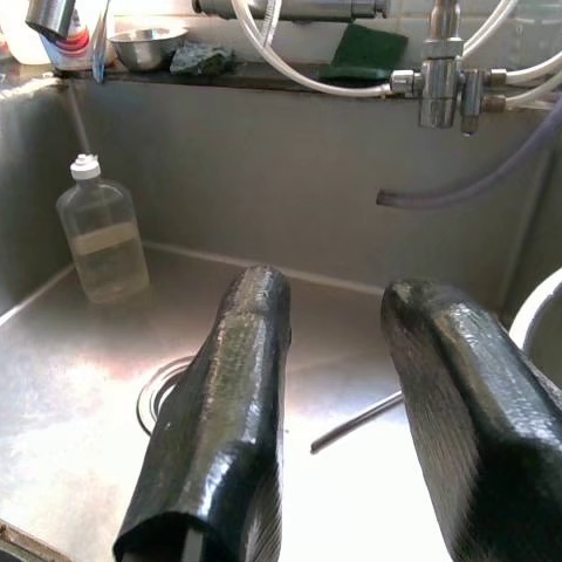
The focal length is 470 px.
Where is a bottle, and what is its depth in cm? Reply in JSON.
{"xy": [97, 211], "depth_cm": 49.1}
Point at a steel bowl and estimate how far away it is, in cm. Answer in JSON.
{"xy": [144, 49], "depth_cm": 48.2}
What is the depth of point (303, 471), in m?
0.366
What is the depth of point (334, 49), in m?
0.453
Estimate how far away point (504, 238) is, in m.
0.424
